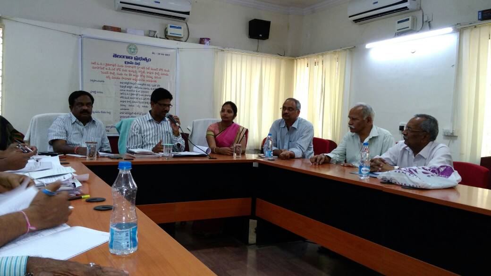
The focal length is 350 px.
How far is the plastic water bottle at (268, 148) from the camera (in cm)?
346.5
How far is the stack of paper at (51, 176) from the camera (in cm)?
151.4
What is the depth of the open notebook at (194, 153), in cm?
318.4
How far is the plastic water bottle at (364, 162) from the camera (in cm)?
230.3
